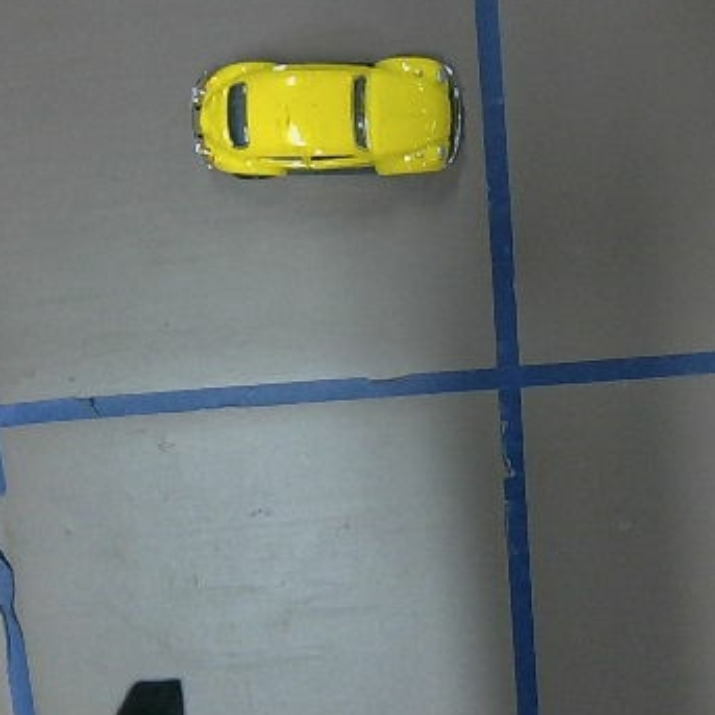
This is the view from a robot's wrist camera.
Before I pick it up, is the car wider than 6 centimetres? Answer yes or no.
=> No.
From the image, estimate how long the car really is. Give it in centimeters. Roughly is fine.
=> 11 centimetres.
